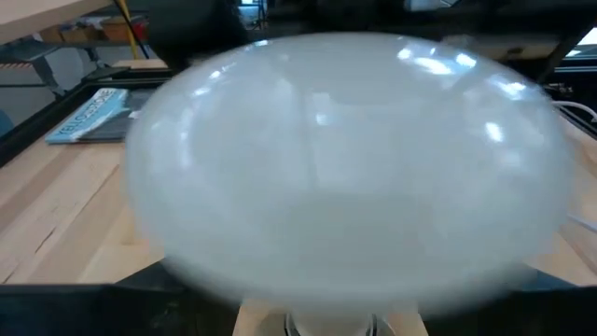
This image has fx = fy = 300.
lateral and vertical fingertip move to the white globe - 1.2 centimetres to the left / 2.6 centimetres up
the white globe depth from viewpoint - 6.1 centimetres
